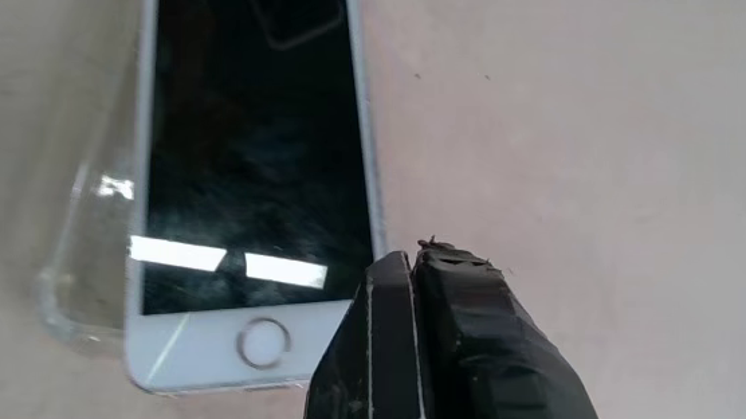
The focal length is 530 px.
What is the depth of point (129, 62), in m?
0.14
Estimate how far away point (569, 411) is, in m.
0.06
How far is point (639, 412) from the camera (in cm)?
14.3
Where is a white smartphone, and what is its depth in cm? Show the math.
Location: (255, 235)
Edge pixels: (136, 164), (375, 164)
Size in pixels = 375 - 136 = 239 px
Actual size ~ 5.7 cm
Depth = focal length * actual size / size in pixels = 530 * 5.7 / 239 = 12.6 cm
